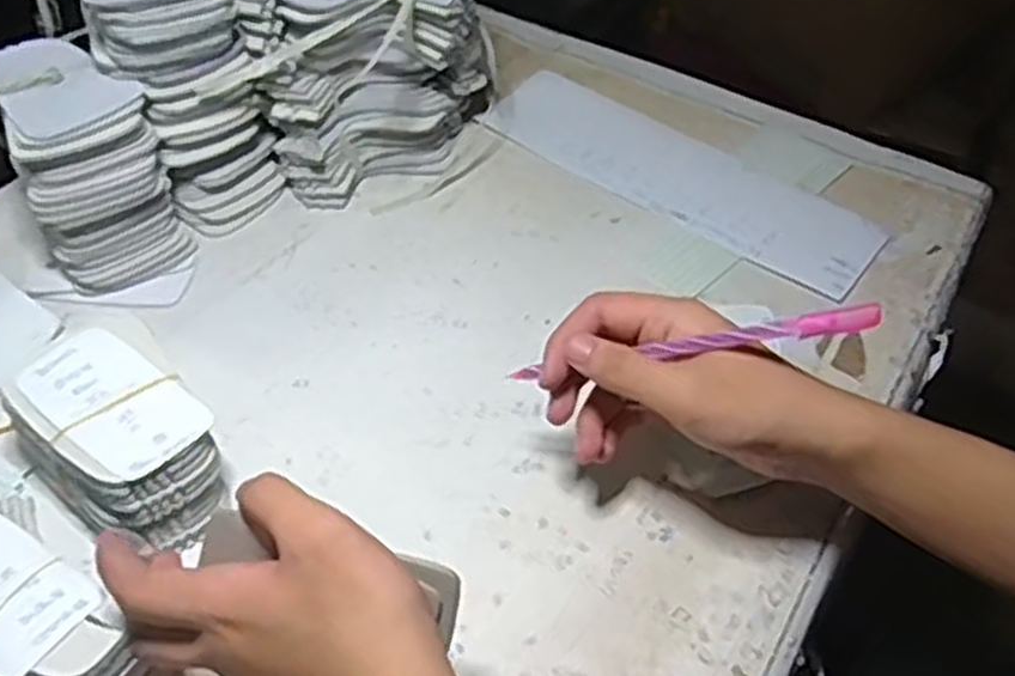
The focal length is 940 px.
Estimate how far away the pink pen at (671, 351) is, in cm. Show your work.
Opposite edges: (508, 377), (882, 315)
True size across the line of sight ≈ 17.7 cm
Size in the image = √((882 - 508)² + (377 - 315)²) = 379 px
Distance from the camera = focal length · true size / size in the image = 940 · 17.7 / 379 = 43.9 cm
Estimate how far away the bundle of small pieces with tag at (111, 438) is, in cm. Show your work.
Opposite edges: (36, 357), (205, 526)
True size across the line of sight ≈ 12.4 cm
Size in the image = √((205 - 36)² + (526 - 357)²) = 239 px
Distance from the camera = focal length · true size / size in the image = 940 · 12.4 / 239 = 48.8 cm
